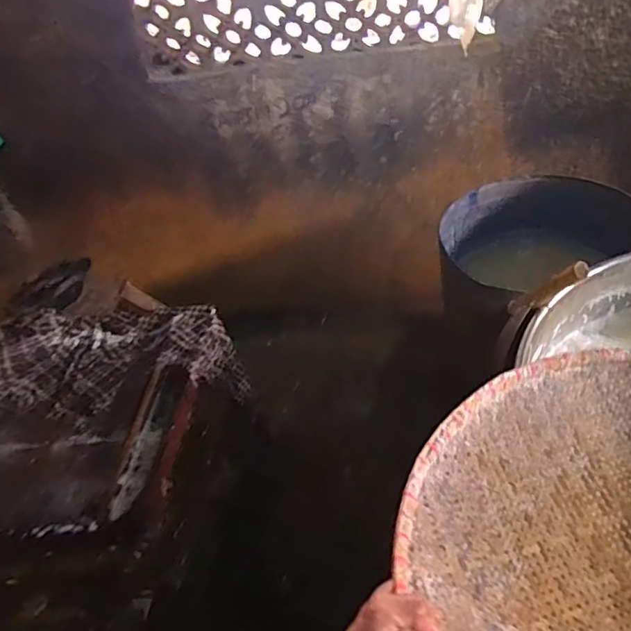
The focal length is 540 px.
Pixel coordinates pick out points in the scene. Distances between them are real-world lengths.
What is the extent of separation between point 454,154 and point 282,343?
965mm

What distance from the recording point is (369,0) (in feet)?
5.009

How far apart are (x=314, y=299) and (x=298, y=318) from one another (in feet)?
0.327

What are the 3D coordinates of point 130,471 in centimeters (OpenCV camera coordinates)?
(-31.9, 27.2, 105.7)

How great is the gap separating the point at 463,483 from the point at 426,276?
146.4 centimetres

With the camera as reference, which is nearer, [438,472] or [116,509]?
[438,472]

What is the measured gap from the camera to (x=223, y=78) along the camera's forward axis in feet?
5.745

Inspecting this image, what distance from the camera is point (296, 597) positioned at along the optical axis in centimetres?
158.6

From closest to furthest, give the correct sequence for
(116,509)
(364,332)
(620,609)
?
(620,609), (116,509), (364,332)

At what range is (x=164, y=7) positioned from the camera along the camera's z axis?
1601 millimetres

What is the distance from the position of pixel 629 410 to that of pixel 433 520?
0.314 m

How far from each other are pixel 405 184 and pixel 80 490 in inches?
52.40

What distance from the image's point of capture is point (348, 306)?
7.013 feet

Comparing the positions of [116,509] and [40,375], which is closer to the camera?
[116,509]

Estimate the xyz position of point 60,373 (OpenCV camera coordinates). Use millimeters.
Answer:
(-536, 115, 1272)

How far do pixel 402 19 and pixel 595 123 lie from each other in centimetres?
72.2

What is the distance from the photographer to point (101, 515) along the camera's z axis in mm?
997

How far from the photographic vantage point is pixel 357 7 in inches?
60.77

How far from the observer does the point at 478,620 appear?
49.7cm

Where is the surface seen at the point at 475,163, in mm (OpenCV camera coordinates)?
(563, -533, 1780)

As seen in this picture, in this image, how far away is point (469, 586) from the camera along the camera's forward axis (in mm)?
523

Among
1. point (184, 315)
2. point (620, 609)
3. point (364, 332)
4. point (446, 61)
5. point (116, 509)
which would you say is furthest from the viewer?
point (364, 332)

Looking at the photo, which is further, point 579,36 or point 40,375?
point 579,36
